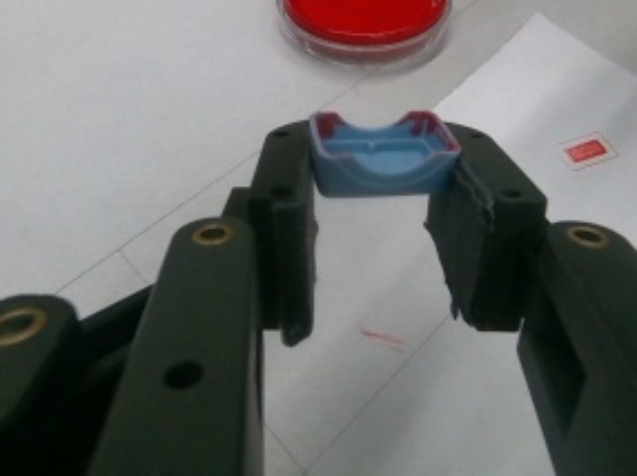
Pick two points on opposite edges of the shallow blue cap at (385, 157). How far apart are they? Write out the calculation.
Actual size ≈ 1.2 cm
Endpoints: (385, 125), (385, 194)
Size in the image = 194 - 125 = 69 px
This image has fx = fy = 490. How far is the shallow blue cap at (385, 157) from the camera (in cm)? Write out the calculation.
Depth = focal length · actual size / size in the image = 490 · 1.2 / 69 = 8.5 cm
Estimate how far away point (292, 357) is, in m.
0.14
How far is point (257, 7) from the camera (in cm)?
23.7
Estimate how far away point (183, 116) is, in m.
0.20
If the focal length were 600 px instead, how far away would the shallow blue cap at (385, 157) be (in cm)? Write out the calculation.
Depth = focal length · actual size / size in the image = 600 · 1.2 / 69 = 10.4 cm
